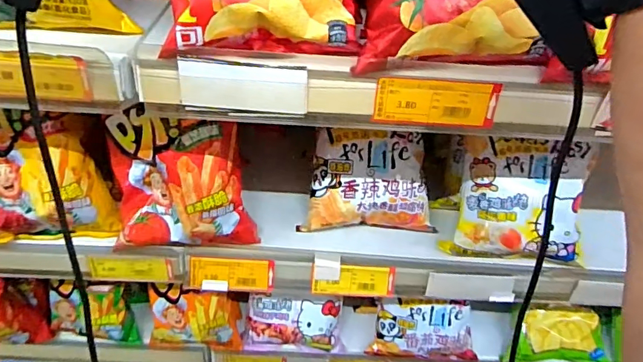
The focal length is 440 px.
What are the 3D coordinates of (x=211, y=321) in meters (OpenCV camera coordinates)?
(-0.160, 0.204, 0.637)

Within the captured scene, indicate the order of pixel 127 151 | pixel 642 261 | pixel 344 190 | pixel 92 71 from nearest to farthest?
pixel 642 261 < pixel 92 71 < pixel 127 151 < pixel 344 190

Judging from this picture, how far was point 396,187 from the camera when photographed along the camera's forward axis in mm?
518

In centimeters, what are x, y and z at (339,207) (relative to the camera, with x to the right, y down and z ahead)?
(2.1, 3.2, 52.0)

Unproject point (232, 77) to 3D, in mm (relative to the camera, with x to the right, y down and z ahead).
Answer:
(-71, -82, 349)

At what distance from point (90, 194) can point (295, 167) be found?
1.128 ft

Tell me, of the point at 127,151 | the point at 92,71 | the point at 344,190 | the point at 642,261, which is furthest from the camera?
the point at 344,190

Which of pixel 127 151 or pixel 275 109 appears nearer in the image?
pixel 275 109

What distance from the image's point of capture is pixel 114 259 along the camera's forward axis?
1.743 feet

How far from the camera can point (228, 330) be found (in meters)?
0.655

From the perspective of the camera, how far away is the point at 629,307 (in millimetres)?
257

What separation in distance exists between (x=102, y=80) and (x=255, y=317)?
0.427 meters

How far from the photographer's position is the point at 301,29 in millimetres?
339

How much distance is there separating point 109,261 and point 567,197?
0.530 metres

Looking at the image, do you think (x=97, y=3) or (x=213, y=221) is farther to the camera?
(x=213, y=221)

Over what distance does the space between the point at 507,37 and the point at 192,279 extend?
419mm

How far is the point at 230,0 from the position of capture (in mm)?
316

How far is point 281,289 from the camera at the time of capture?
0.651 meters

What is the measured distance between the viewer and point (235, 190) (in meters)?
0.488

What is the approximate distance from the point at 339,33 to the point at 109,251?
381mm

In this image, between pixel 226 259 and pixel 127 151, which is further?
pixel 226 259

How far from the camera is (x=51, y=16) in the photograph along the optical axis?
357mm

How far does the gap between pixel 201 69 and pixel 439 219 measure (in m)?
0.366
